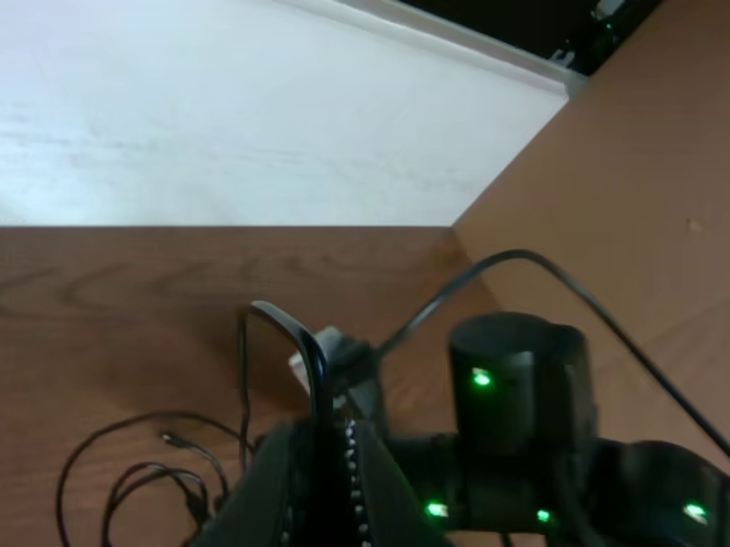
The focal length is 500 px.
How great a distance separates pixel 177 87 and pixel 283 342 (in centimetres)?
35.7

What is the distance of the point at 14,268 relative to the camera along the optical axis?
0.542m

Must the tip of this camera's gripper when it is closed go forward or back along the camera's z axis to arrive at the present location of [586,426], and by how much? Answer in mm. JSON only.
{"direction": "forward", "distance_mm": 175}

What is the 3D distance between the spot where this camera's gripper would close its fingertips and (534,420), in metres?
0.196

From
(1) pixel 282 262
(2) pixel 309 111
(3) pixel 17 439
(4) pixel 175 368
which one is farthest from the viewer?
(1) pixel 282 262

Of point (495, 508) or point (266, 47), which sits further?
point (266, 47)

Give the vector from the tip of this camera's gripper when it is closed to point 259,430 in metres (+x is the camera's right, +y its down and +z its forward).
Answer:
(-0.121, 0.158, 0.497)

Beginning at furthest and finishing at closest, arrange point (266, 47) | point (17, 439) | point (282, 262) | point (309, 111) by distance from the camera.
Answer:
point (282, 262) → point (309, 111) → point (266, 47) → point (17, 439)

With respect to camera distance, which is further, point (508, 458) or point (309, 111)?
point (309, 111)

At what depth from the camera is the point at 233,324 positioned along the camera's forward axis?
0.664 metres

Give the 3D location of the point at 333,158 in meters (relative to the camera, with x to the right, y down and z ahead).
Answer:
(-0.049, -0.175, 0.752)

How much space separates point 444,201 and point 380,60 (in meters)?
0.433

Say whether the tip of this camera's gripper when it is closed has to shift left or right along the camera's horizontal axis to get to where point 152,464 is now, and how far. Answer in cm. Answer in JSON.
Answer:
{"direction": "left", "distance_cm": 21.5}

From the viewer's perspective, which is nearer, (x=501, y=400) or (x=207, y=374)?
(x=501, y=400)

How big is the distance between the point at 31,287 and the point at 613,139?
0.905 m

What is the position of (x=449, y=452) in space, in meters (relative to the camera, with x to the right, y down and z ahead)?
(0.049, 0.106, 0.297)

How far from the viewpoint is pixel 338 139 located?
2.364 feet

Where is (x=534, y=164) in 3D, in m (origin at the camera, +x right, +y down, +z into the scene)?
(0.323, -0.209, 0.978)

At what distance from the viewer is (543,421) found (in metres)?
0.260

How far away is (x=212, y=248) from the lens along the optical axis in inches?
28.50

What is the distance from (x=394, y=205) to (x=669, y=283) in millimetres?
471

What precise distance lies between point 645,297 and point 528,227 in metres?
0.242

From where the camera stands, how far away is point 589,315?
3.030 feet

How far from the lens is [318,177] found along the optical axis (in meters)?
0.769

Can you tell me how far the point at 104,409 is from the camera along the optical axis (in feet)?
1.662

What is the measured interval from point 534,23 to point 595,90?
0.590ft

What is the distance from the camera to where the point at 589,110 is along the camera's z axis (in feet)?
2.940
